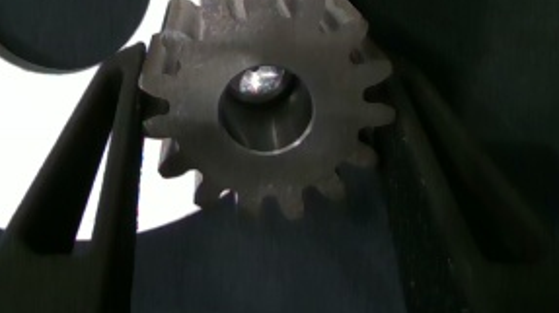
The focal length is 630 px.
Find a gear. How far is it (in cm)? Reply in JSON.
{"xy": [265, 61], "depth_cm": 10.1}
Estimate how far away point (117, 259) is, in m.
0.080
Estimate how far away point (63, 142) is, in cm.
9.2
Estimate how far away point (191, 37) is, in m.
0.101
